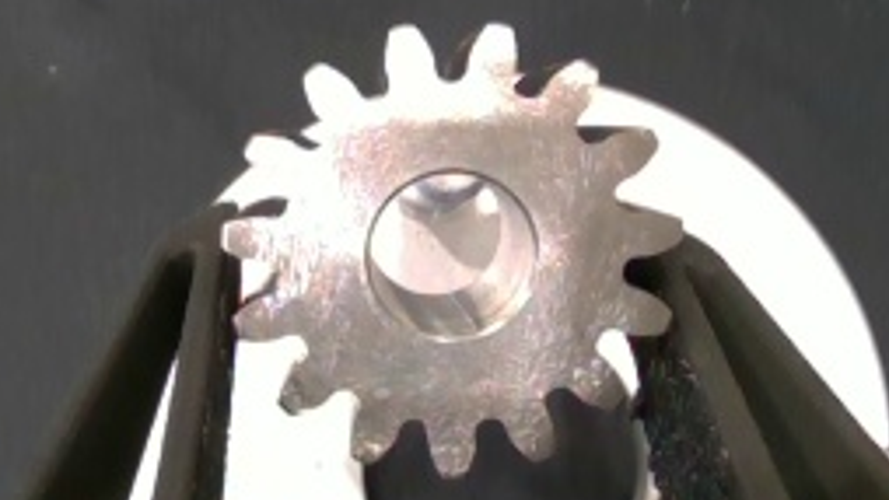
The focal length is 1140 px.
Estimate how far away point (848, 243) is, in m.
0.211
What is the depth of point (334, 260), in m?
0.105
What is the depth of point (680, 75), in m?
0.210
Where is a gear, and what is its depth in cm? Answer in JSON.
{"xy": [425, 298], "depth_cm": 10.9}
